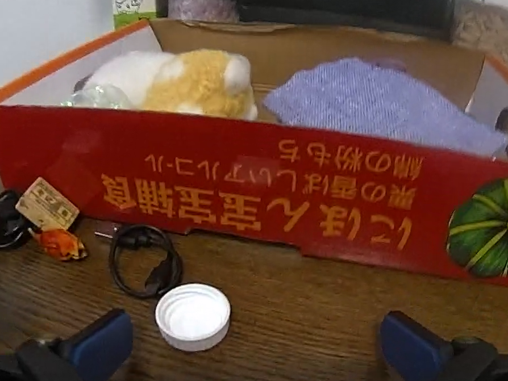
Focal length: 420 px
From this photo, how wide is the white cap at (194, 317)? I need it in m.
0.031
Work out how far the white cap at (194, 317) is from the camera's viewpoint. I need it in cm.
16.7
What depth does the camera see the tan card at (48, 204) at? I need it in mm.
212
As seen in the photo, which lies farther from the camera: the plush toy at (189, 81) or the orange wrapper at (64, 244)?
plush toy
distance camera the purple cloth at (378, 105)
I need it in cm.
25.8
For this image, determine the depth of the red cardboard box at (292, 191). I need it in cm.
18.5
